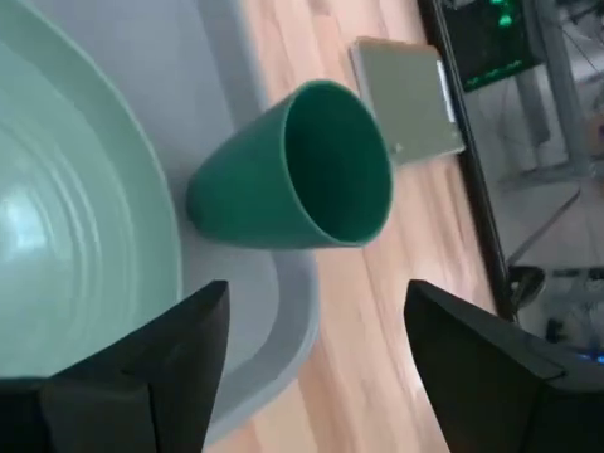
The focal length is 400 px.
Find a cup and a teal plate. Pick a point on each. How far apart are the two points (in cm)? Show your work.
Cup: at (291, 190), depth ≈ 16.9 cm
Teal plate: at (28, 247), depth ≈ 18.9 cm
Offset in the image plane ≈ 12.7 cm
Depth offset = 18.9 - 16.9 = 2.0 cm
Total distance = √(offset in the image plane² + depth offset²) = √(12.7² + 2.0²) = 12.9 cm
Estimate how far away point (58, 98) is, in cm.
19.5
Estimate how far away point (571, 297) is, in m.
3.254
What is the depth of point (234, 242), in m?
0.231
